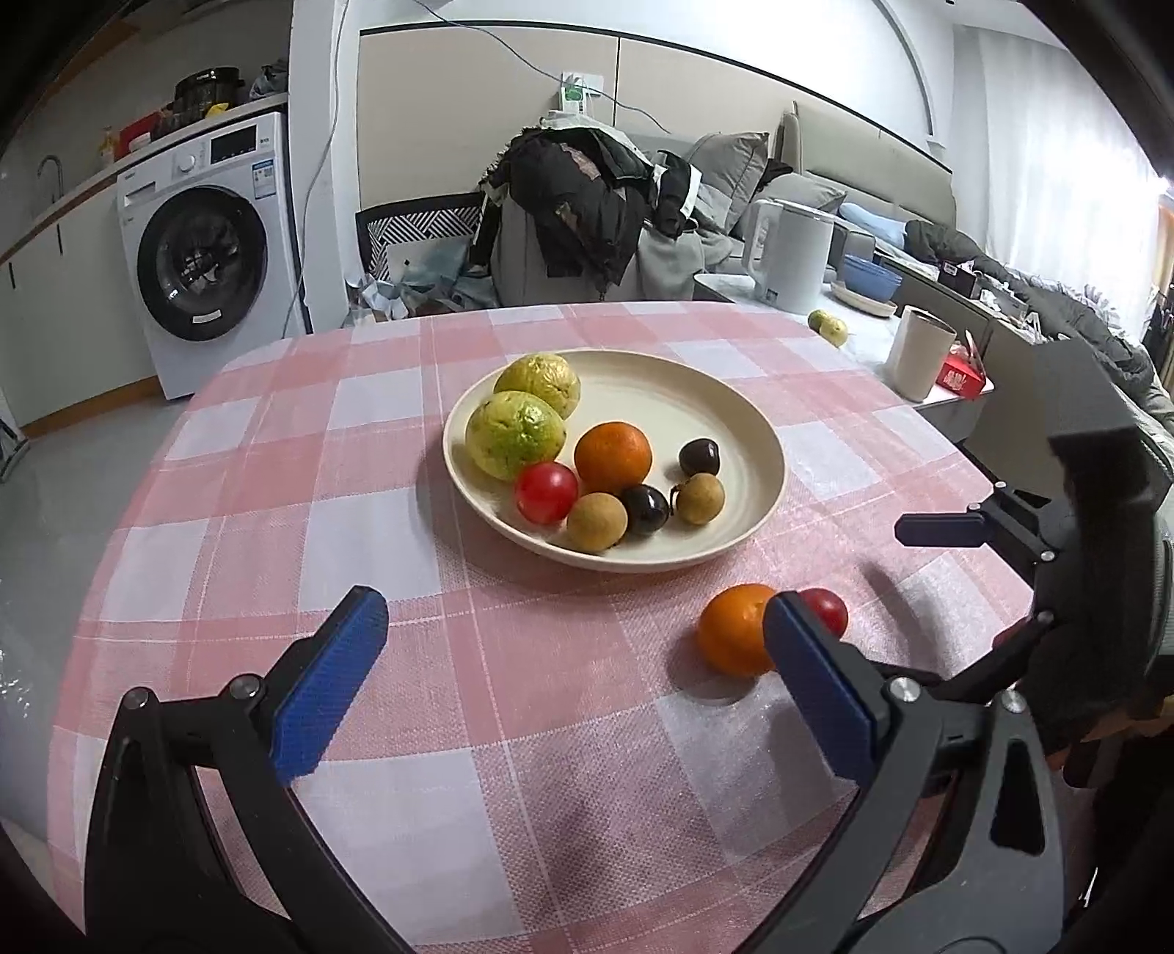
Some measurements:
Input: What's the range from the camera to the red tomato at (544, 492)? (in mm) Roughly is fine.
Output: 210
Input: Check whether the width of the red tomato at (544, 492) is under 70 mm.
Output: yes
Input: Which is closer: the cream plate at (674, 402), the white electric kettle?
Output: cream plate
